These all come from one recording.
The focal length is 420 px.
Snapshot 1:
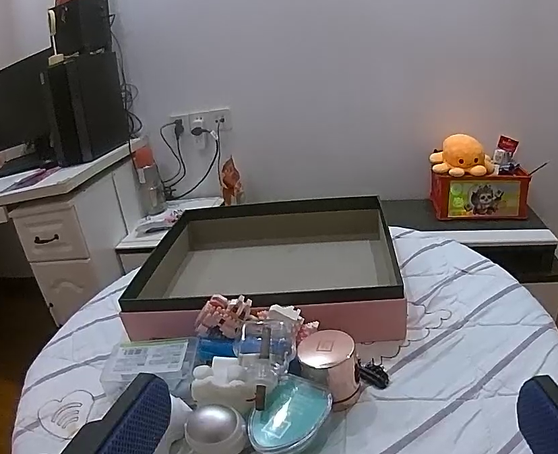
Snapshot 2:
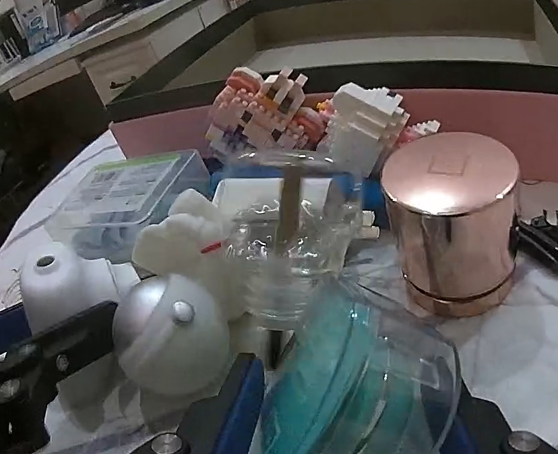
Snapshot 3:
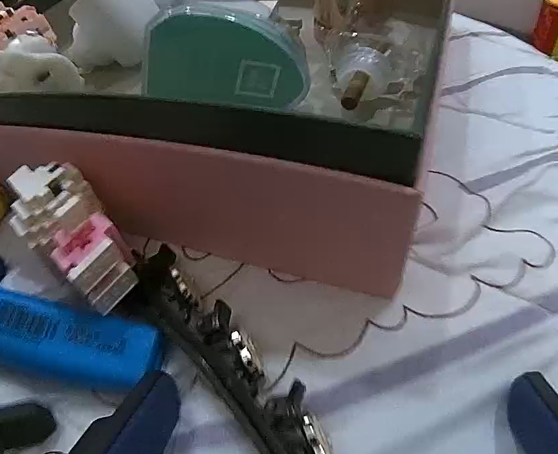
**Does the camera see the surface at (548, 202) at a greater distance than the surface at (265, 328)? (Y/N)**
Y.

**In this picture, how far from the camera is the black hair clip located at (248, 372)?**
10.4 cm.

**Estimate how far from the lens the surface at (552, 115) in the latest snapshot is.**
17.7 cm.

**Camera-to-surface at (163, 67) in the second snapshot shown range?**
29.3 cm.

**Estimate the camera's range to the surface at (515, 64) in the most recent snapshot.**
21.0 cm.

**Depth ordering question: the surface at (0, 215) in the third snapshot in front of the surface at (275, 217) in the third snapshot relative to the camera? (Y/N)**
N.

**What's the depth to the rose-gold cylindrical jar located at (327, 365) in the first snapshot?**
29.3 cm.

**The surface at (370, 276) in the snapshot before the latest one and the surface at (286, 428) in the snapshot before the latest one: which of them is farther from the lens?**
The surface at (370, 276) in the snapshot before the latest one.

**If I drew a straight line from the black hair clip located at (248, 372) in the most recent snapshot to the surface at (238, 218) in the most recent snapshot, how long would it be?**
4.2 cm.

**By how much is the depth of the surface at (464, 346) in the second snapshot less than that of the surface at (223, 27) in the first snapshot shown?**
127.9 cm.

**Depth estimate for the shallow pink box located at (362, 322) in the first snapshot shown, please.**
36.8 cm.

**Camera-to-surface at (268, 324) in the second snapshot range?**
12.5 cm.

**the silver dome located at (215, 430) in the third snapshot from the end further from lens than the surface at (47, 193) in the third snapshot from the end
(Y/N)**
N.

